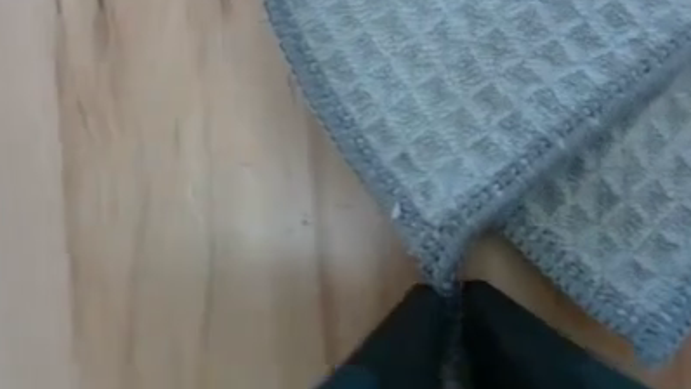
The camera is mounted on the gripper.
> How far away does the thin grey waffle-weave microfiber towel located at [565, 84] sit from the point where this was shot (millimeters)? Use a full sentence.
The thin grey waffle-weave microfiber towel located at [565, 84] appears at a camera distance of 87 mm.
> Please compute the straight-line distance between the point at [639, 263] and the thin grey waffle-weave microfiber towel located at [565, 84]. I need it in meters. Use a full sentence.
The vector from the point at [639, 263] to the thin grey waffle-weave microfiber towel located at [565, 84] has a length of 0.031 m.
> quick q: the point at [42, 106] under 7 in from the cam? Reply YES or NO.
YES.
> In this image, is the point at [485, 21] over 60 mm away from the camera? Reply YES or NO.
YES.
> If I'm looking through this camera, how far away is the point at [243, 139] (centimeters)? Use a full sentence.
From the lens, the point at [243, 139] is about 10.0 cm away.
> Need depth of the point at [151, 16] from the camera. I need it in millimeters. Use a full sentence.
Measured from the camera, the point at [151, 16] is 103 mm away.
